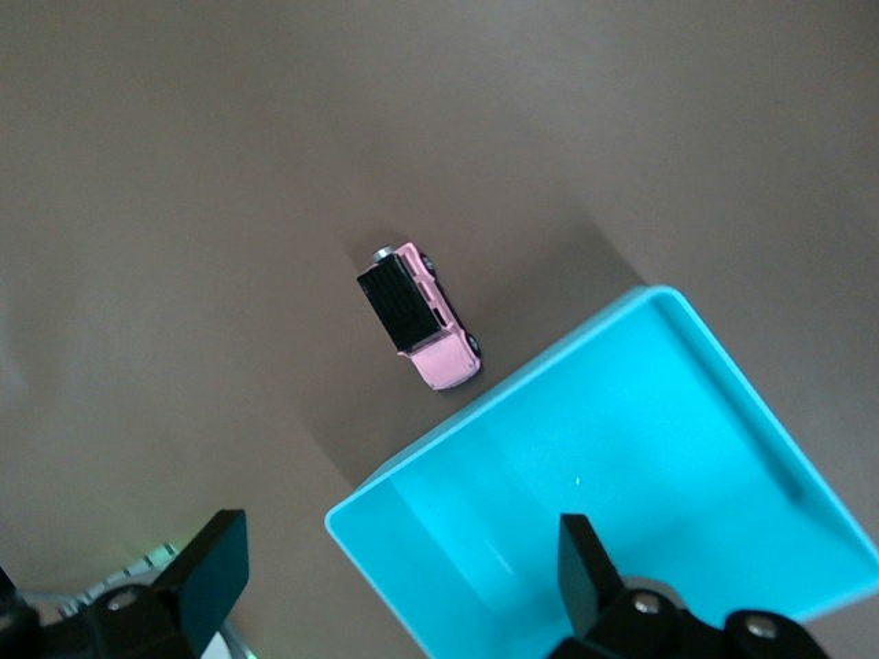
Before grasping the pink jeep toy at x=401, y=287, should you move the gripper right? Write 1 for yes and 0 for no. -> 0
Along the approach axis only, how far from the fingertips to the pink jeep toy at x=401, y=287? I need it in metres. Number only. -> 0.266
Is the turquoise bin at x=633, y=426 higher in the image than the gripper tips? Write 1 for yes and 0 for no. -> 1
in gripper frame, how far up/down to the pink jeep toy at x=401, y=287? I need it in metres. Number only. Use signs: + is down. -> -0.064
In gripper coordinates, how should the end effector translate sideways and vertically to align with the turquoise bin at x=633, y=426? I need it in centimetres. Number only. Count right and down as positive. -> [+17.5, +5.3]
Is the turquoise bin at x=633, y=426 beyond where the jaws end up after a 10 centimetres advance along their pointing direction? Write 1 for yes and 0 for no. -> 1
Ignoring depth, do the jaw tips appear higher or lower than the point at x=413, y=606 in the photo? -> higher
